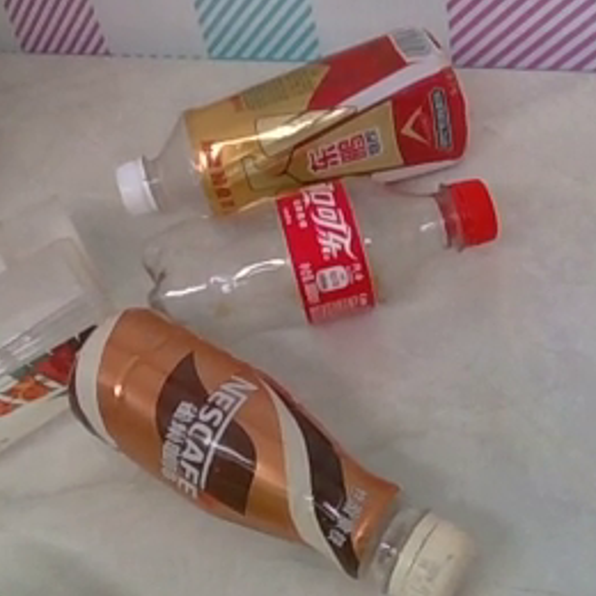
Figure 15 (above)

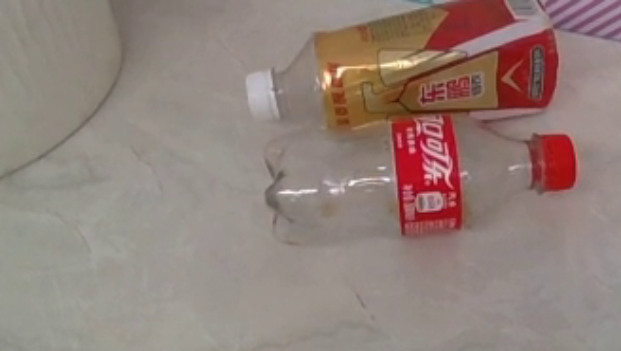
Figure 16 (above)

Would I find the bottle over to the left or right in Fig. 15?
left
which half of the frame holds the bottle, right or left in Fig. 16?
right
